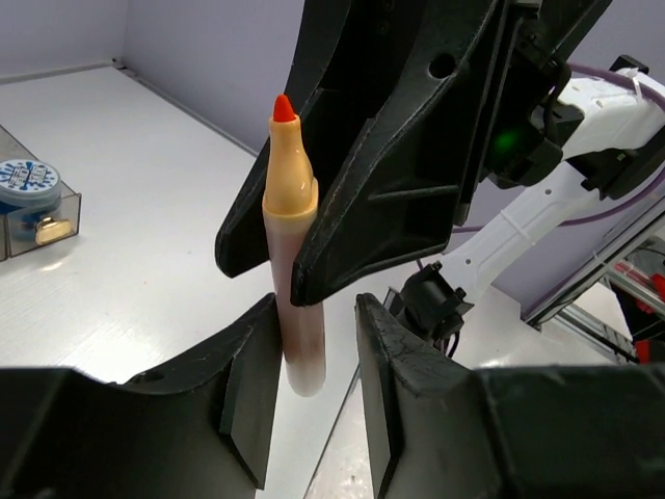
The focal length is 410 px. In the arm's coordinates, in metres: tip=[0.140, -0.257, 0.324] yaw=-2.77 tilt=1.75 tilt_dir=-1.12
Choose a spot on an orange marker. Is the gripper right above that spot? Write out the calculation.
Orange marker: at (292, 186)
Going straight down, the gripper lands at: (319, 299)
Offset right in the image ~ -0.028 m
Offset up in the image ~ -0.016 m, after correcting for the viewing angle (in raw pixels, the point is above the landing spot)
Image right, in the arm's axes = (cos(yaw), sin(yaw)) = (cos(-2.77), sin(-2.77)) = (-0.932, -0.363)
Image up, in the arm's axes = (-sin(yaw), cos(yaw)) = (0.363, -0.932)
Move = offset right * image right + offset up * image up = -0.028 * (-0.932, -0.363) + (-0.016) * (0.363, -0.932) = (0.020, 0.025) m
Target = tip + move = (0.140, -0.257) + (0.020, 0.025) = (0.160, -0.232) m
Length of the move = sqrt(0.020**2 + 0.025**2) = 0.032 m
Lined up (within 0.02 m)? 0.032 >= 0.02, so no
